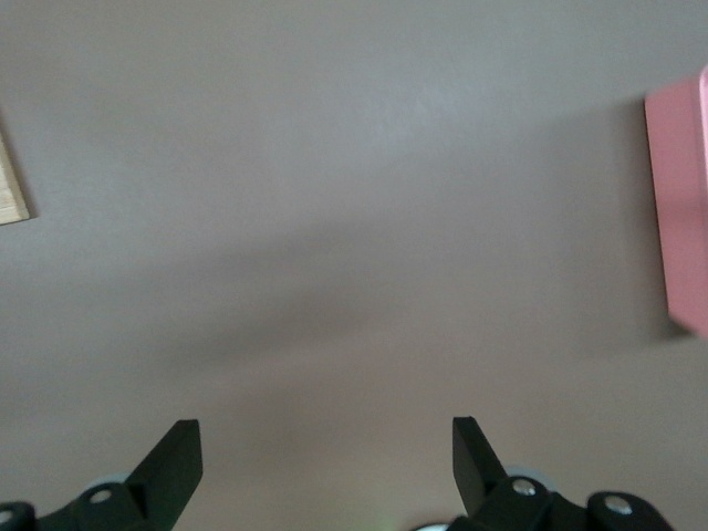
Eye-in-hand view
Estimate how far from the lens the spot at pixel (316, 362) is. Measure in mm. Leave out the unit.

603

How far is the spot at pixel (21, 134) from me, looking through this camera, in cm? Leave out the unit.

53.6

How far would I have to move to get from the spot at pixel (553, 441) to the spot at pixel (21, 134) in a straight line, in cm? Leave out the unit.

83.9

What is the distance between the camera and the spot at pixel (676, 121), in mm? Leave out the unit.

477

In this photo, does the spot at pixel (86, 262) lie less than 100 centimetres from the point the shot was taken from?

yes

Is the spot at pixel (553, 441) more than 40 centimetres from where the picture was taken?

yes

